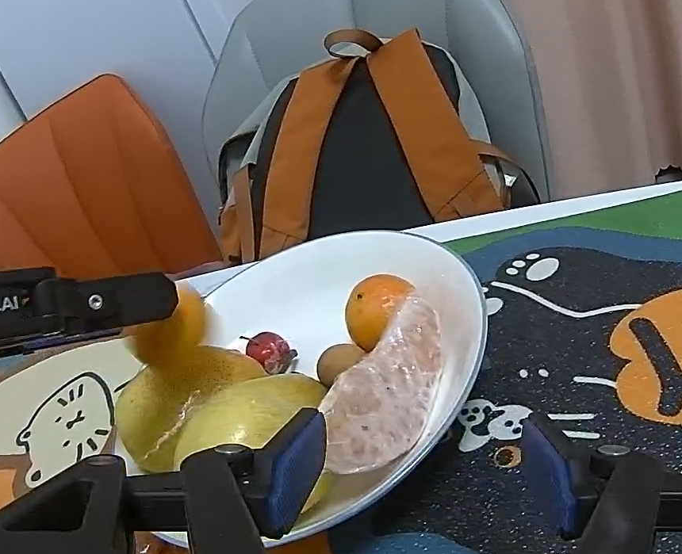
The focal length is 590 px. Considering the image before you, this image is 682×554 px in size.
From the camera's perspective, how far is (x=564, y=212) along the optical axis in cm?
35.8

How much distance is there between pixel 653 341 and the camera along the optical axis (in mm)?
250

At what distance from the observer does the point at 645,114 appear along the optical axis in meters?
1.325

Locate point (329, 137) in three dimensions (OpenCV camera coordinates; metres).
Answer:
(-0.015, -0.160, 0.668)

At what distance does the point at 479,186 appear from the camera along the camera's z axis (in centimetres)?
59.0

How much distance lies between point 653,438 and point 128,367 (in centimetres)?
36.6

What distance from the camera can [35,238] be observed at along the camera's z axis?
1.070m

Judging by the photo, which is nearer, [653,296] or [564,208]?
[653,296]

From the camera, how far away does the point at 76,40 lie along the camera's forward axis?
1.015 m

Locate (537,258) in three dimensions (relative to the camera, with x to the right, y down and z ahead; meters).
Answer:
(0.114, -0.011, 0.333)

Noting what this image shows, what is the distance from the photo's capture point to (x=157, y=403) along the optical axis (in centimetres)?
26.3

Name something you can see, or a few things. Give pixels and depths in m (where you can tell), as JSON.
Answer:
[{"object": "small red fruit", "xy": [270, 349]}, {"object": "peeled pomelo wedge", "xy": [385, 396], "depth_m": 0.239}]

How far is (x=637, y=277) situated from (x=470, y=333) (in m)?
0.107

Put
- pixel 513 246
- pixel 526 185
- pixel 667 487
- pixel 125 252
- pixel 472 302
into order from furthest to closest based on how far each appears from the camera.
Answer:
pixel 125 252 > pixel 526 185 > pixel 513 246 > pixel 472 302 > pixel 667 487

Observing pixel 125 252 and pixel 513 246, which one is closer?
pixel 513 246

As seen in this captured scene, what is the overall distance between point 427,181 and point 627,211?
29.0cm

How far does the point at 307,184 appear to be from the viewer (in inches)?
25.99

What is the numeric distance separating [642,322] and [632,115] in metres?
1.277
